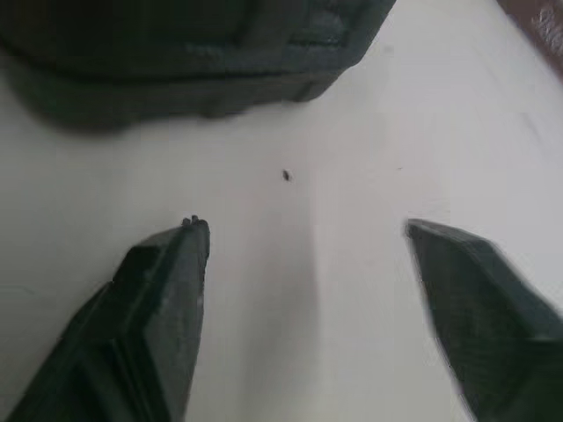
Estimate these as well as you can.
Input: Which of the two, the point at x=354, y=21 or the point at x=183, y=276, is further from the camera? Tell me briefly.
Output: the point at x=354, y=21
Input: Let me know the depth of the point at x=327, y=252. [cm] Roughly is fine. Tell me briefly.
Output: The camera is 14 cm from the point at x=327, y=252.
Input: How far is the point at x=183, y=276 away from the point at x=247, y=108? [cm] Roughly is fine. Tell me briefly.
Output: My estimate is 10 cm.
